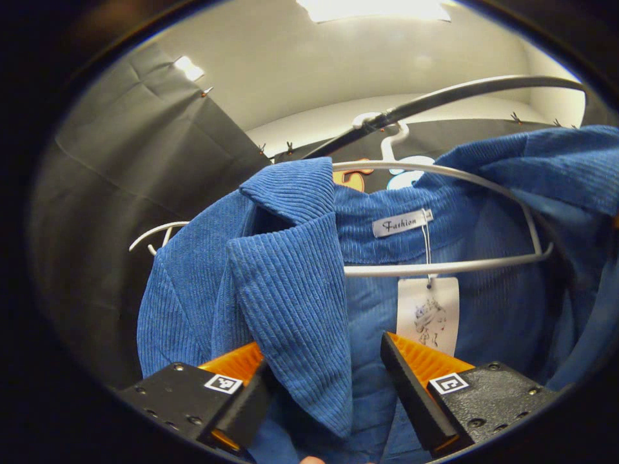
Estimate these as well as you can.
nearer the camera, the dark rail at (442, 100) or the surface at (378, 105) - the dark rail at (442, 100)
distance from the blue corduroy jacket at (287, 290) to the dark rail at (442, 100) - 21.1cm
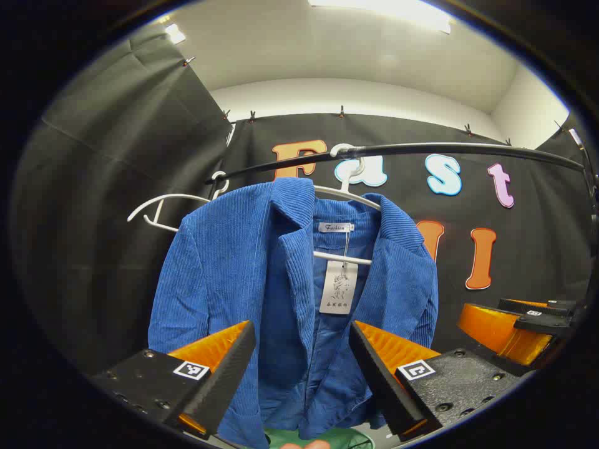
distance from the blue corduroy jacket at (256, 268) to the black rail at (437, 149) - 28.2cm
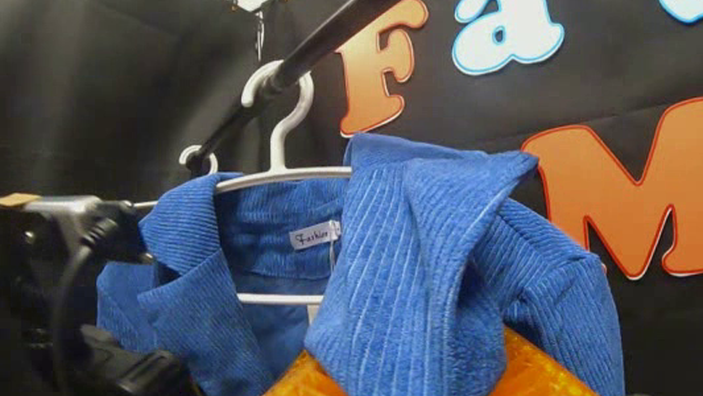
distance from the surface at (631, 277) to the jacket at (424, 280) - 64.3cm
